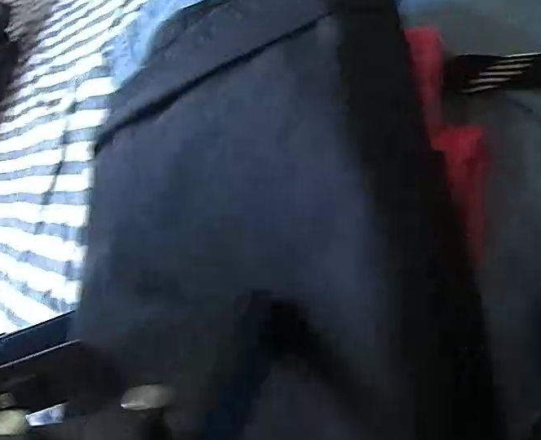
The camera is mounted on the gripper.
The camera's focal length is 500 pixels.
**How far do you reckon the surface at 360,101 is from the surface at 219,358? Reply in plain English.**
Just about 6.9 cm.

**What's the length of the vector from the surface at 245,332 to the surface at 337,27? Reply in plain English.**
About 7.9 cm, straight-line.

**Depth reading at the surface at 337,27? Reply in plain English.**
Roughly 12.5 cm.

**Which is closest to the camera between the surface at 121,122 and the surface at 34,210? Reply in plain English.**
Closer: the surface at 121,122

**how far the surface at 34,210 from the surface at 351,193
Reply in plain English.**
Close to 27.3 cm.

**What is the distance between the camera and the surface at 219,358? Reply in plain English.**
I'd estimate 10.5 cm.

